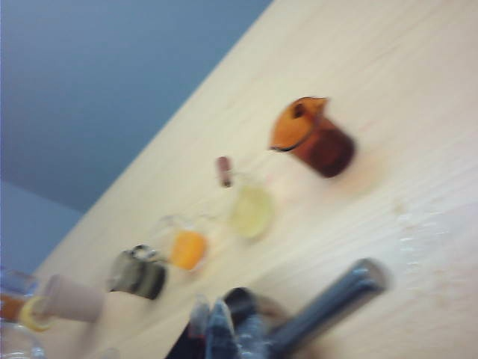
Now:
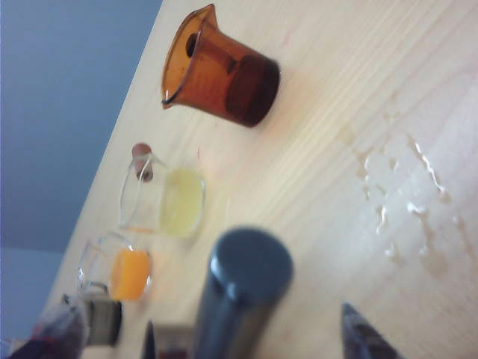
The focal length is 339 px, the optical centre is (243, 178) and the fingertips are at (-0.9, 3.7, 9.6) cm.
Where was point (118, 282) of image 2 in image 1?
[179, 253]
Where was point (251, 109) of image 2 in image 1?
[330, 167]
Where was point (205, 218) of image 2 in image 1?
[269, 228]
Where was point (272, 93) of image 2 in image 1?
[347, 161]
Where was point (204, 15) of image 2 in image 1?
[318, 103]
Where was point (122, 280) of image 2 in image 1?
[183, 252]
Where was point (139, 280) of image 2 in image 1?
[196, 256]
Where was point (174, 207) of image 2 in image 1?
[246, 213]
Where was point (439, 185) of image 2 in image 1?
[457, 259]
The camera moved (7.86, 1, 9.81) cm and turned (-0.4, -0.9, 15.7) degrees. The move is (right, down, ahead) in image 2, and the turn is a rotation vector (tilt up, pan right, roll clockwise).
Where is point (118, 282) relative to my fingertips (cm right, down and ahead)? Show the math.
Same point in image 1: (179, 253)
Lens distortion: small
With the camera's turn undone = (179, 253) rotated by (0.4, 0.9, -15.7) degrees = (207, 264)
Shift in x = 207 - 118 = 89 px
Pixels from centre = 207 - 243 = -36 px
Depth = (focal length * move right - pixels from centre * move ahead) / shift = (339 * 7.86 - (-36) * 9.81) / 89 = (2664.54 - (-353.16)) / 89 = 3017.7 / 89 = 33.9 cm
Right of the camera = (x - centre x) * depth / focal length = (118 - 243) * 33.9 / 339 = -12.5 cm
Down from the camera = (y - centre y) * depth / focal length = (282 - 178) * 33.9 / 339 = 10.4 cm
From the fingertips = (right, down, depth) - fingertips = (-12.5, 10.4, 33.9) - (-0.9, 3.7, 9.6) = (-11.6, 6.7, 24.3) cm
Between the fingers? no
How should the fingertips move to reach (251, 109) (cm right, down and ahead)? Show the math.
Same point in image 1: (330, 167)
Lens distortion: small
With the camera's turn undone = (330, 167) rotated by (0.4, 0.9, -15.7) degrees = (329, 141)
Shift in x = 329 - 251 = 78 px
Pixels from centre = 329 - 243 = 86 px
Depth = (focal length * move right - pixels from centre * move ahead) / shift = (339 * 7.86 - 86 * 9.81) / 78 = (2664.54 - 843.66) / 78 = 1820.88 / 78 = 23.3 cm
Right of the camera = (x - centre x) * depth / focal length = (251 - 243) * 23.3 / 339 = 0.5 cm
Down from the camera = (y - centre y) * depth / focal length = (109 - 178) * 23.3 / 339 = -4.7 cm
From the fingertips = (right, down, depth) - fingertips = (0.5, -4.7, 23.3) - (-0.9, 3.7, 9.6) = (1.4, -8.4, 13.7) cm
Between the fingers? no
